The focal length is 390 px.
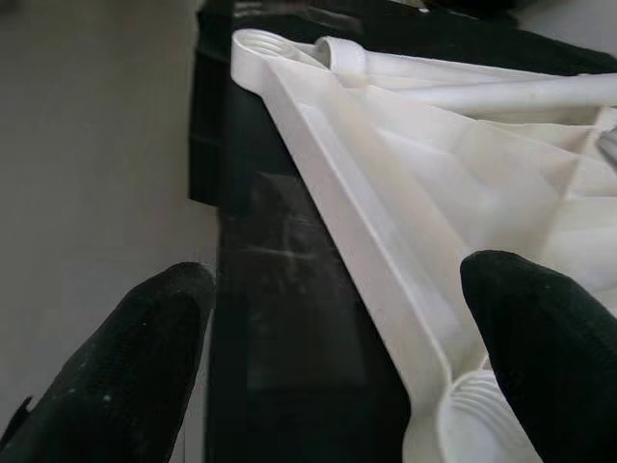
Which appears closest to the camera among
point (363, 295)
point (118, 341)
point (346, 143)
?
point (118, 341)

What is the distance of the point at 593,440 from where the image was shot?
0.062 m

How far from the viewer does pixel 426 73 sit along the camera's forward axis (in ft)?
1.121

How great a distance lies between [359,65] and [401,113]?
59 mm

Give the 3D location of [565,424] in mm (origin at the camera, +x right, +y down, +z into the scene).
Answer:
(43, 33, 67)

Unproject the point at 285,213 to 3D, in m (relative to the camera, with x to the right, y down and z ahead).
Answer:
(-0.016, -0.011, 0.233)

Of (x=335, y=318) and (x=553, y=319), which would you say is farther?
(x=335, y=318)

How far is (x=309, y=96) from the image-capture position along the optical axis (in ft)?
0.895

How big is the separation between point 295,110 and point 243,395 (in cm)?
17.2

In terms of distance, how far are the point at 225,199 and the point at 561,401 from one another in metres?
0.194

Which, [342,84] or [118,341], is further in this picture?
[342,84]

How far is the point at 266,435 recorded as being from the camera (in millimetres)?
152

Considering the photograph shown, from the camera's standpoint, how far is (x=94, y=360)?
0.063 metres

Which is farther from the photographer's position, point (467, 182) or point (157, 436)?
point (467, 182)

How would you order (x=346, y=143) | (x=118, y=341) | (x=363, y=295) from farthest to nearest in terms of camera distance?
(x=346, y=143)
(x=363, y=295)
(x=118, y=341)

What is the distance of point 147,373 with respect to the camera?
2.65 inches

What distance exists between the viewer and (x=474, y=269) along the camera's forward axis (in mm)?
96

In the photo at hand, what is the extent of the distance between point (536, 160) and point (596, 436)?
0.291 meters

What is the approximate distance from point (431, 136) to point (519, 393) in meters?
0.249

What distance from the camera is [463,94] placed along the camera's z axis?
33.4 cm

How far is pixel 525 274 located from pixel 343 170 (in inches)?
5.87

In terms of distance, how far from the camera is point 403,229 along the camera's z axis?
0.683 feet

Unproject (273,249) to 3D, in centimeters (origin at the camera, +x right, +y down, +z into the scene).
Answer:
(-2.2, 1.0, 21.4)
